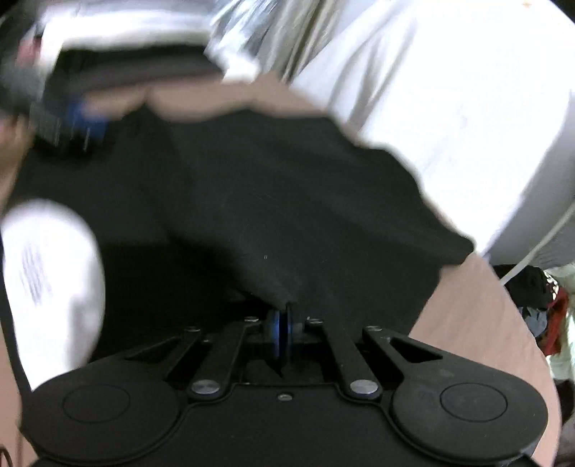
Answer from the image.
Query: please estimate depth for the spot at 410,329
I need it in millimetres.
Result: approximately 229 mm
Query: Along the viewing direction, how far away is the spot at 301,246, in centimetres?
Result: approximately 24.6 cm
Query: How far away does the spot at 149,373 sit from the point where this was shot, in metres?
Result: approximately 0.059 m
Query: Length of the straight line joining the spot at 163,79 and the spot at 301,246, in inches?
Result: approximately 16.0 in
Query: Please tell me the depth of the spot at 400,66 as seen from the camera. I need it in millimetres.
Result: approximately 526 mm
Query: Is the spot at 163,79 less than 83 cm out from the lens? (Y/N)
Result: Y
